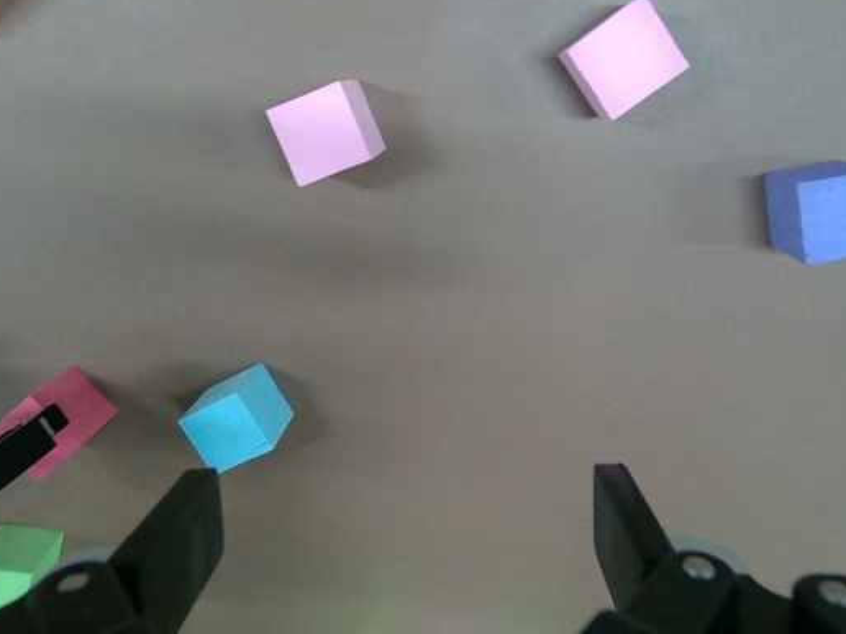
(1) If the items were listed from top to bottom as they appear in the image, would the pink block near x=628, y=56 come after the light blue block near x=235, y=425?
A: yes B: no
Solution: B: no
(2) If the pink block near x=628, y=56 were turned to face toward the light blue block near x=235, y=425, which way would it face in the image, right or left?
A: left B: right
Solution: A: left
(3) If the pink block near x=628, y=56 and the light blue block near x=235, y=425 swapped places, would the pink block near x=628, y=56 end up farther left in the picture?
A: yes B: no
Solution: A: yes
